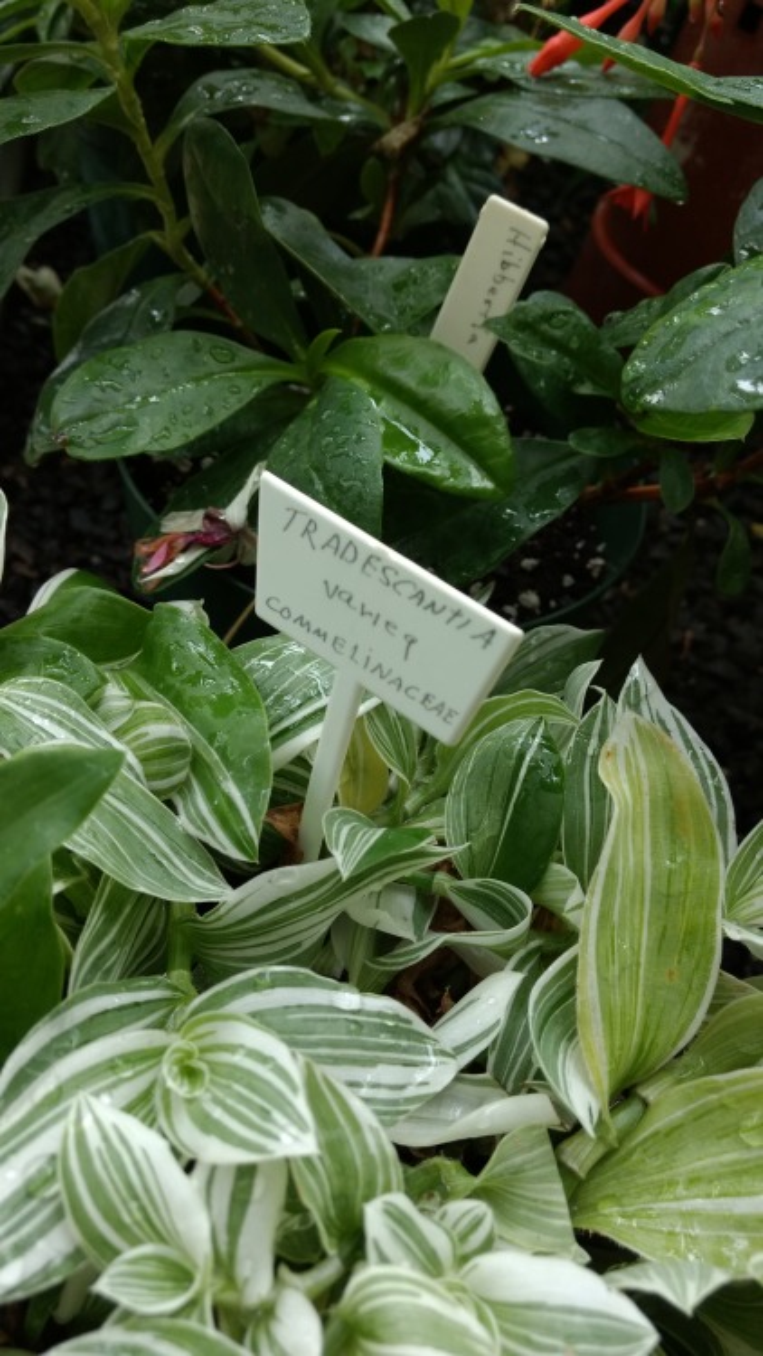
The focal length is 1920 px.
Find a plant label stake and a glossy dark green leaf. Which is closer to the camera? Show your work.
Plant label stake: pixel (371, 631), depth ≈ 41.7 cm
Glossy dark green leaf: pixel (575, 136), depth ≈ 60.1 cm
Compare the depths: 41.7 < 60.1
Answer: plant label stake
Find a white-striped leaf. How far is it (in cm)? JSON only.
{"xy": [649, 913], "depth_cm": 44.3}
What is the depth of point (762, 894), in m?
0.476
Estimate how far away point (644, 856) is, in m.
0.441
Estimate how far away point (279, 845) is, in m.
0.498
